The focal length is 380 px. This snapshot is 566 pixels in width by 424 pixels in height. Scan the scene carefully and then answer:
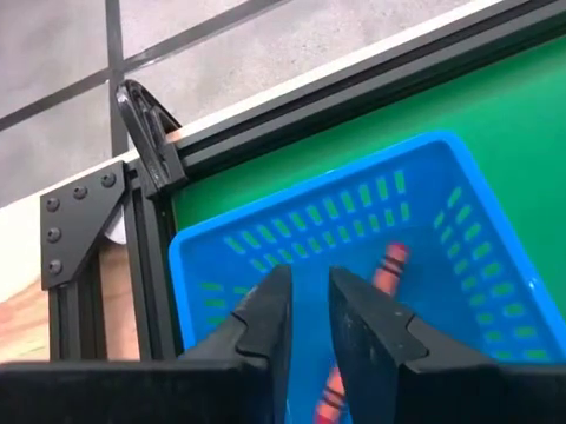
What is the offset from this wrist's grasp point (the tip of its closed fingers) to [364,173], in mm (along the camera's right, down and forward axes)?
(21, -34, 29)

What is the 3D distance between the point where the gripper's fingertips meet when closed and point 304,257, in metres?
0.074

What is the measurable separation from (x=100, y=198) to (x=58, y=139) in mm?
1554

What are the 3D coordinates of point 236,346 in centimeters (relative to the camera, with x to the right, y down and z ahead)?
(-0.7, 2.2, 6.1)

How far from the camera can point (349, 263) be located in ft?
0.597

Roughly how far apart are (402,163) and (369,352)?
0.269 feet

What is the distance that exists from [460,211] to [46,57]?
2.065 metres

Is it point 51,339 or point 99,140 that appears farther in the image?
point 99,140

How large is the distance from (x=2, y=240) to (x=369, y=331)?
0.285m

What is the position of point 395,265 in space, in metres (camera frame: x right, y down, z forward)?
(0.050, 0.024, 0.169)

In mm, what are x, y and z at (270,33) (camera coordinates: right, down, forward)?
(-44, -627, 1341)

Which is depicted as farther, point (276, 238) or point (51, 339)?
point (51, 339)

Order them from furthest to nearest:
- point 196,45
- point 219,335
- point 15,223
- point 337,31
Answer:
point 196,45, point 337,31, point 15,223, point 219,335

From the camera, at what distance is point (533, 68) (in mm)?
187

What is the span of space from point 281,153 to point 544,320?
0.146m

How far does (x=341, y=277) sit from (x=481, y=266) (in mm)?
69

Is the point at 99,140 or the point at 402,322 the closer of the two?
the point at 402,322

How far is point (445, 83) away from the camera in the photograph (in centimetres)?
19.8

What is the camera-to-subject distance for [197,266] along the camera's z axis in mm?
151

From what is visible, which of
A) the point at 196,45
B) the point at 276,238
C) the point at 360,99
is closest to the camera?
the point at 276,238

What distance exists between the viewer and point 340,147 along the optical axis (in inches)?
8.10

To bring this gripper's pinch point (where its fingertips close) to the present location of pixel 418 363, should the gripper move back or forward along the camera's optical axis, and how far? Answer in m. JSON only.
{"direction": "back", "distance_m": 0.052}

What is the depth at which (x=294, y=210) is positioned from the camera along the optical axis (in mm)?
148

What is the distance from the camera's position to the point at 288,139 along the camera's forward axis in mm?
212

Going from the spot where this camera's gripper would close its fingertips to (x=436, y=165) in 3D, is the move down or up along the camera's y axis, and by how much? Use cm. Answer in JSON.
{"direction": "up", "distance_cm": 3.7}

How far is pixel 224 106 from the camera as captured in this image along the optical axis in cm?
129.6

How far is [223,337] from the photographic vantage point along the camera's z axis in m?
0.064
